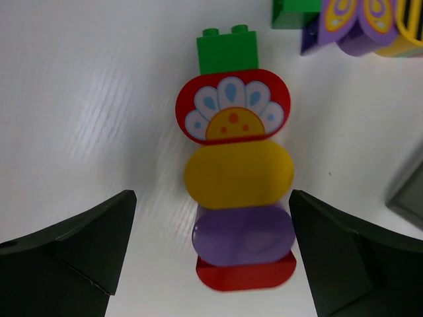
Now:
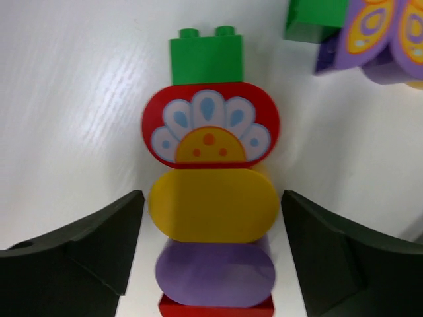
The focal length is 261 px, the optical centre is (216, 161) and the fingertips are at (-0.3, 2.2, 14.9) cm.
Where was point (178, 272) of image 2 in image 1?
[211, 237]
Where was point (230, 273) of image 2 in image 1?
[255, 233]
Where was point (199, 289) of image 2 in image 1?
[231, 252]
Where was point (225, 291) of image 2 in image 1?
[253, 252]
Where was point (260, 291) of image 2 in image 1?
[282, 247]
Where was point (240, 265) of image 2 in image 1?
[264, 225]
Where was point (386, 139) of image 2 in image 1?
[365, 102]
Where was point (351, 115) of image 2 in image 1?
[335, 86]
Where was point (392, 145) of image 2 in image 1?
[370, 107]
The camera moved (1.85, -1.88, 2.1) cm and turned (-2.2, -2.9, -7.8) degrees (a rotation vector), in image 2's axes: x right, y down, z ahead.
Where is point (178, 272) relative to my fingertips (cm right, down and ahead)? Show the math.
In image 1: (211, 237)
Lens distortion: small
With the camera's turn undone = (211, 237) rotated by (2.2, 2.9, 7.8) degrees = (215, 226)
Parallax in y = 226 - 272 = -46 px
Pixels from centre = 226 - 161 = 65 px
Depth = (focal length * move down - pixels from centre * move ahead) / parallax = (261 * (-1.88) - 65 * 2.1) / (-46) = (-490.68 - 136.5) / (-46) = -627.18 / (-46) = 13.6 cm
Right of the camera = (x - centre x) * depth / focal length = (178 - 216) * 13.6 / 261 = -2.0 cm
Down from the camera = (y - centre y) * depth / focal length = (272 - 161) * 13.6 / 261 = 5.8 cm
From the fingertips = (right, down, depth) - fingertips = (-2.0, 5.8, 13.6) - (-0.3, 2.2, 14.9) = (-1.7, 3.6, -1.3) cm
Between the fingers? maybe
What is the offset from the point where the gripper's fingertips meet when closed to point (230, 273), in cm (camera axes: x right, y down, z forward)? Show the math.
In image 1: (255, 233)
Lens distortion: small
With the camera's turn undone = (255, 233) rotated by (2.2, 2.9, 7.8) degrees = (259, 228)
Parallax in y = 228 - 273 = -45 px
Pixels from centre = 228 - 161 = 67 px
Depth = (focal length * move down - pixels from centre * move ahead) / parallax = (261 * (-1.88) - 67 * 2.1) / (-45) = (-490.68 - 140.7) / (-45) = -631.38 / (-45) = 14.0 cm
Right of the camera = (x - centre x) * depth / focal length = (230 - 216) * 14.0 / 261 = 0.8 cm
Down from the camera = (y - centre y) * depth / focal length = (273 - 161) * 14.0 / 261 = 6.0 cm
From the fingertips = (right, down, depth) - fingertips = (0.8, 6.0, 14.0) - (-0.3, 2.2, 14.9) = (1.1, 3.8, -0.9) cm
Between the fingers? no
